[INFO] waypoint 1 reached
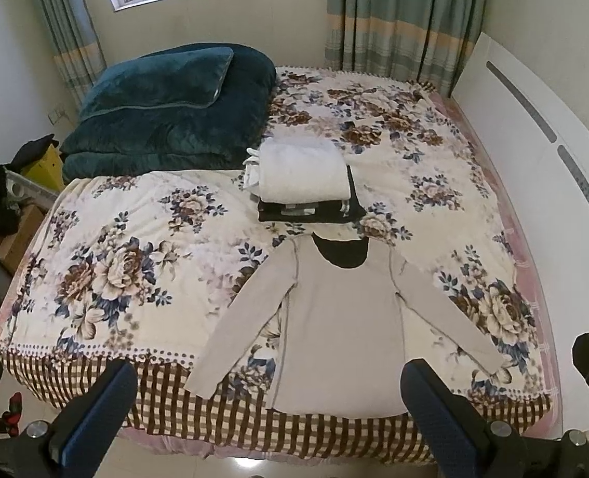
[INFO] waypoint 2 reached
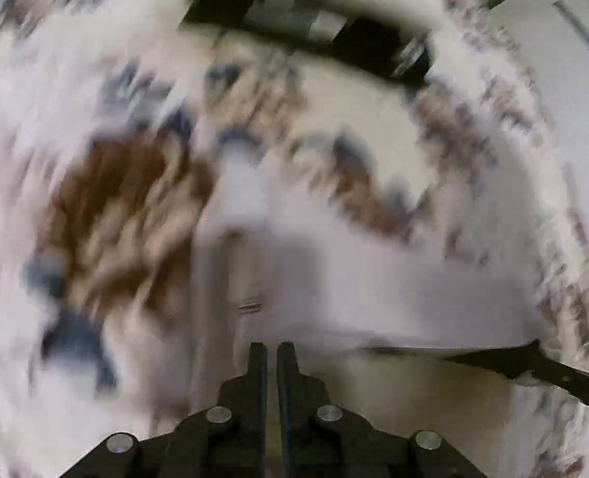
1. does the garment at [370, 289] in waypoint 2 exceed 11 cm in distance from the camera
yes
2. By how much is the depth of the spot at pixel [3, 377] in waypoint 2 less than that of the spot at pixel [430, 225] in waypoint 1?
76.9 cm
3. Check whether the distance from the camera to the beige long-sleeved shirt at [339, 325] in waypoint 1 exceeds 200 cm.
no
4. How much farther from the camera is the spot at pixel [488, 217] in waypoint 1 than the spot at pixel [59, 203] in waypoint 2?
74.0 cm
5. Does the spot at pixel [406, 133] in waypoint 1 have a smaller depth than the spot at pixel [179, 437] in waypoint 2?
no
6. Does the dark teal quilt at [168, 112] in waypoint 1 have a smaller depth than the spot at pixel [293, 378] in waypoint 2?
no
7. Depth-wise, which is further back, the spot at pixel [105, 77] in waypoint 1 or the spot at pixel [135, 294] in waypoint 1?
the spot at pixel [105, 77] in waypoint 1
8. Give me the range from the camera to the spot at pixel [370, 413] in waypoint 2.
about 21.3 cm
